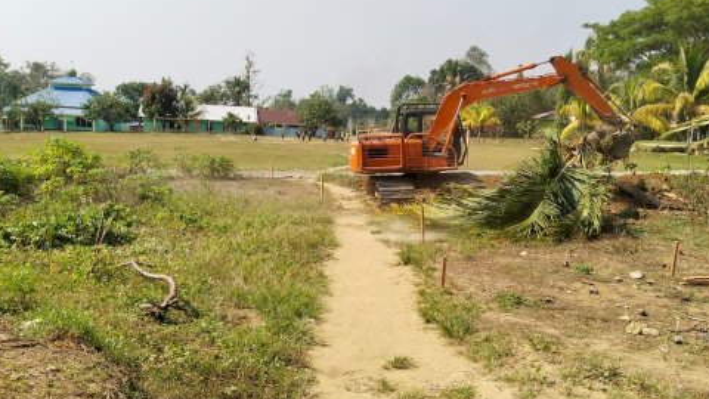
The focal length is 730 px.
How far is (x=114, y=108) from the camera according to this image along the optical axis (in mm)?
70728

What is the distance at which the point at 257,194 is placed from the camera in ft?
67.6

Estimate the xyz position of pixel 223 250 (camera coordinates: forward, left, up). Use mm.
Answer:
(11882, 2105, -826)

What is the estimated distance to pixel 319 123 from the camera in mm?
72146

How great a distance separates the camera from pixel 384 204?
1819 cm

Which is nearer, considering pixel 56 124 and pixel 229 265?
pixel 229 265

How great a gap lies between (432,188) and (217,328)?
1196 cm

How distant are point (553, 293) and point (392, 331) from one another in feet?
8.88

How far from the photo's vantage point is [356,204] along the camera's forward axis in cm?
1966

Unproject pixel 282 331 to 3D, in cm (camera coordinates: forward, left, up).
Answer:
(806, 79, -146)

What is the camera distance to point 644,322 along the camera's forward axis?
8.51m

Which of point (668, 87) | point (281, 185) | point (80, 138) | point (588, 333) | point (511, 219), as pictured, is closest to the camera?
point (588, 333)

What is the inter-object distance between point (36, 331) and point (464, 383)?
3.92 metres

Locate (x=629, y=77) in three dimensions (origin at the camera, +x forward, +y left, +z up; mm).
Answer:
(45720, -17589, 7793)

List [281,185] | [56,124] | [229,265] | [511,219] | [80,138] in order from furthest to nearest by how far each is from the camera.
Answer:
[56,124] → [80,138] → [281,185] → [511,219] → [229,265]

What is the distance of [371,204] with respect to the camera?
62.8ft

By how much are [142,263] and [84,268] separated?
1.22m

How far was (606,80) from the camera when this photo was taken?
172 feet

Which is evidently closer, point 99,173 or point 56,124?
point 99,173

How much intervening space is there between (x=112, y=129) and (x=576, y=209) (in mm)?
67390

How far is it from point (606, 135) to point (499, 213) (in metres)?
4.34

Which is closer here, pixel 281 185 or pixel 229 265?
pixel 229 265

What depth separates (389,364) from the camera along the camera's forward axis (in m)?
7.61
